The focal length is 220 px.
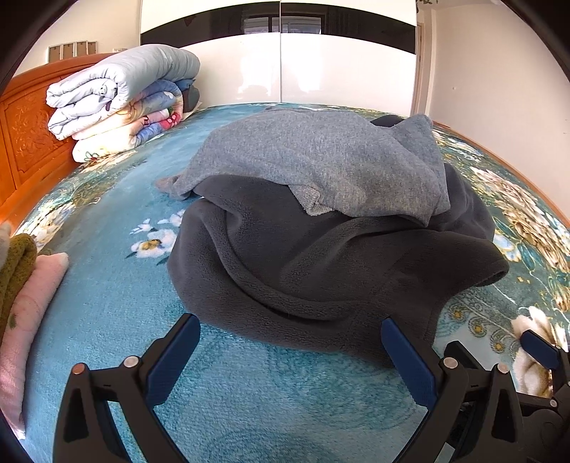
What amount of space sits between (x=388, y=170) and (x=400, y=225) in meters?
0.05

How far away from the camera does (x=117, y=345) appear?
0.12 metres

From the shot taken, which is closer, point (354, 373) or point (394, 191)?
point (354, 373)

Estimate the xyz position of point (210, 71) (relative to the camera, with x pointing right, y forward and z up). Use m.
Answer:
(-0.531, 1.063, 1.230)

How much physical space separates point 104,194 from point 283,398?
48.3cm

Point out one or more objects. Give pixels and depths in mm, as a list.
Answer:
- dark fleece [321,256]: 145 mm

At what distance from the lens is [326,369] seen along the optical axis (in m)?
0.12

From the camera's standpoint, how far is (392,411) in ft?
0.30

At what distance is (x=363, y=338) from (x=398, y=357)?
37 mm

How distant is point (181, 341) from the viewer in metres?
0.08

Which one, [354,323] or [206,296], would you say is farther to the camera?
[206,296]

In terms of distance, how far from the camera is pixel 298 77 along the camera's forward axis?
1.16 metres

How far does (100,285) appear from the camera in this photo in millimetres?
167

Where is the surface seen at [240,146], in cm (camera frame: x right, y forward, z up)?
(-4.8, 20.2, 10.5)

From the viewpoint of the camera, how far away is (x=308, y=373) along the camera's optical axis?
11.7 centimetres

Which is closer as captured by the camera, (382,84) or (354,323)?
(354,323)

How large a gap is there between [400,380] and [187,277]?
0.17 metres

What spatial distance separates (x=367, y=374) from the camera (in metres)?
0.11
